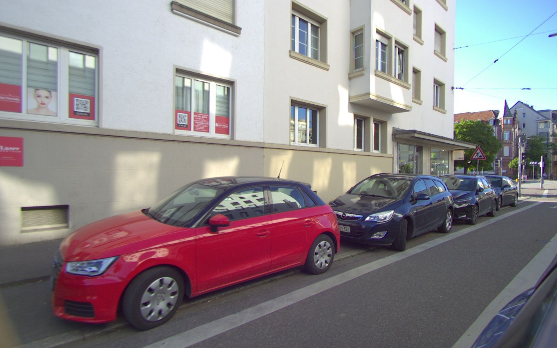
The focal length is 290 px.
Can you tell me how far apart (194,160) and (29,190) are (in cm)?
326

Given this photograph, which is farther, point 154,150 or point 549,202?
point 549,202

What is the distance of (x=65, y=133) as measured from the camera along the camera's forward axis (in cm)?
563

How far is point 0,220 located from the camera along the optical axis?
5.04 metres

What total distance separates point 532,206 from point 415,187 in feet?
36.6

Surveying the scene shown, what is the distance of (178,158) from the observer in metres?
7.09

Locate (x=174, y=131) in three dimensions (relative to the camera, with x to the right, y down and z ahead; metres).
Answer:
(-2.48, -0.93, 7.13)

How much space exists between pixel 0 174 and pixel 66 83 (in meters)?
2.02

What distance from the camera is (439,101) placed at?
18.7m

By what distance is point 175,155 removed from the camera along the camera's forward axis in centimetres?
704

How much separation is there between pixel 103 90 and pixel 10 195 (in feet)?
8.25

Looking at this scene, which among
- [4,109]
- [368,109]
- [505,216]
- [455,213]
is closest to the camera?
[4,109]

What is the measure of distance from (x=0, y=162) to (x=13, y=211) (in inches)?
33.8

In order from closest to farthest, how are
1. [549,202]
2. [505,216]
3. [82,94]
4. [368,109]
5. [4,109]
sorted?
[4,109] → [82,94] → [505,216] → [368,109] → [549,202]

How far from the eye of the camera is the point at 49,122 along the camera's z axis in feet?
18.4

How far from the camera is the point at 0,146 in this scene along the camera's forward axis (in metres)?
5.04

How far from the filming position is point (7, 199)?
509cm

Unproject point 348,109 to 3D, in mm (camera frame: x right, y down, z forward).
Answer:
(2971, -2380, 11654)

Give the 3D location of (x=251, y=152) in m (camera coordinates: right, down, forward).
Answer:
(-0.69, -0.50, 8.52)

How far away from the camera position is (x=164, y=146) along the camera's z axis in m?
6.86

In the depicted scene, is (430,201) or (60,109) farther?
(430,201)

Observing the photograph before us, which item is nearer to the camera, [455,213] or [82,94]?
[82,94]

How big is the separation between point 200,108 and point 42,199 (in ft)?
13.6
